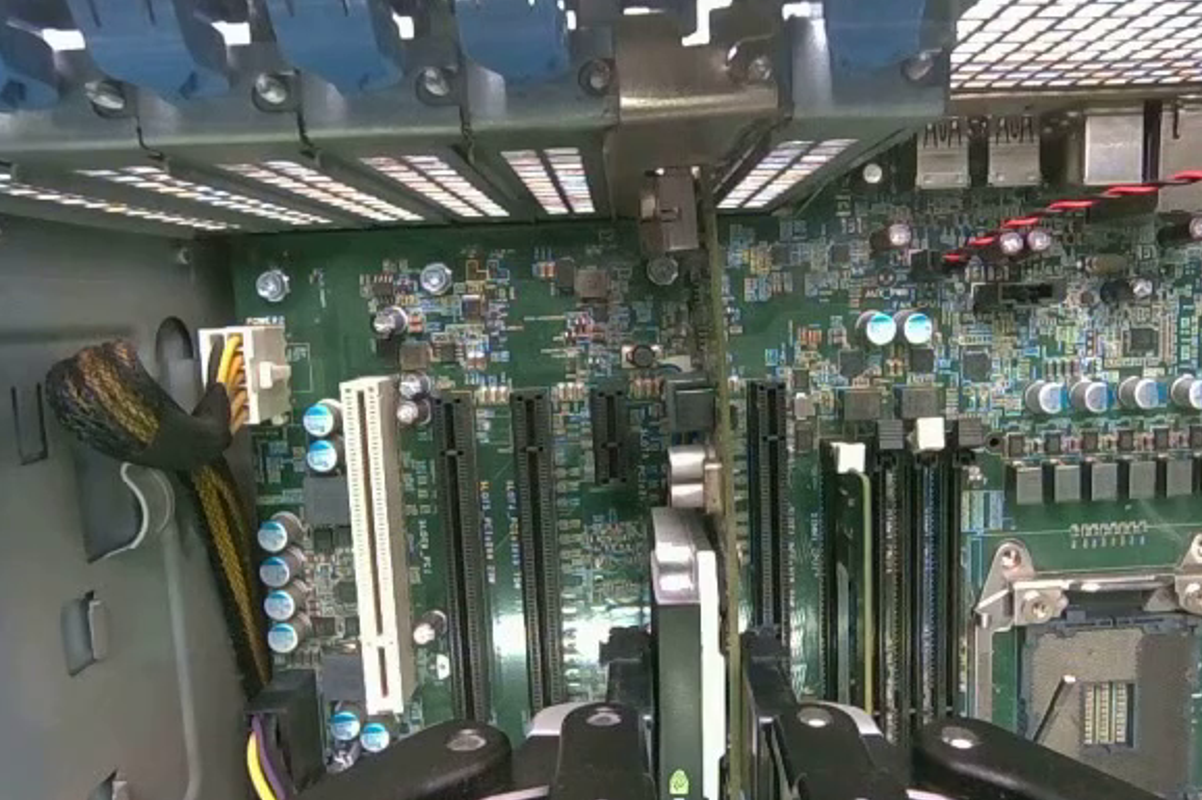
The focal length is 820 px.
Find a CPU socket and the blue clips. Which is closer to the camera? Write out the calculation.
CPU socket: at (1094, 684), depth ≈ 23.0 cm
Blue clips: at (504, 9), depth ≈ 9.1 cm
Comparison: 9.1 < 23.0
Closer to the camera: blue clips
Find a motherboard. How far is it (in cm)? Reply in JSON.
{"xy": [566, 508], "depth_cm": 22.2}
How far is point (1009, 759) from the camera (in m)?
0.10
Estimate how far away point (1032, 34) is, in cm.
13.9
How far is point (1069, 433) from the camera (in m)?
0.23
